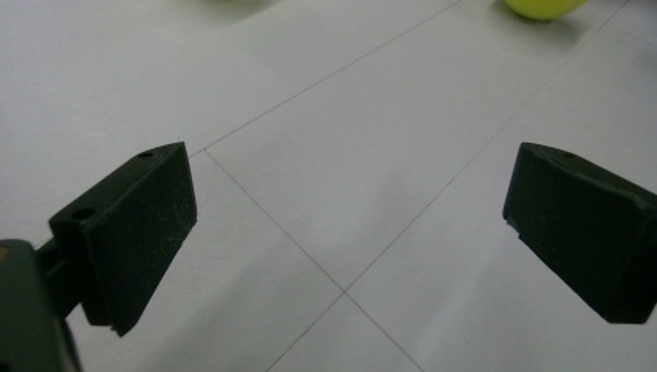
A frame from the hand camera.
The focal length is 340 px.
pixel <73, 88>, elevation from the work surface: 0 mm
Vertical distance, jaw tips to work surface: 40 mm
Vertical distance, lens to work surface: 125 mm
